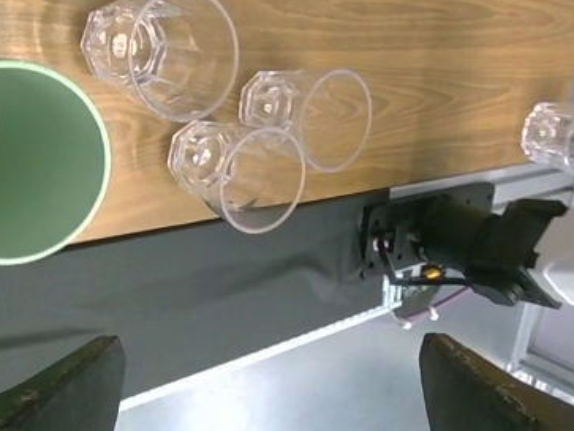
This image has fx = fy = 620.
<question>Let me know the depth of the green cup at column 3, row 160. Measure in cm.</question>
<answer>That's 32 centimeters.</answer>
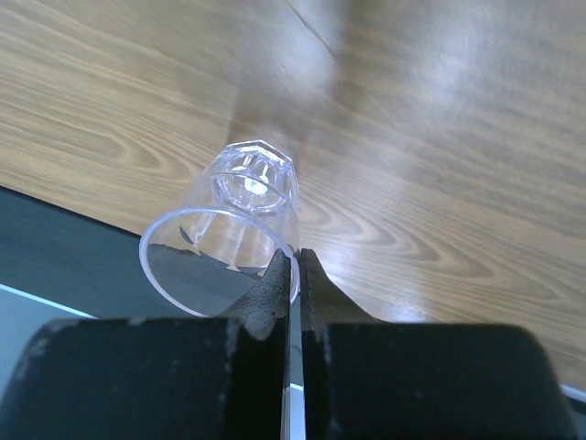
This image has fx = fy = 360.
<question>Let me know the depth of point column 502, row 271. Measure in cm.</question>
<answer>That's 23 centimeters.</answer>
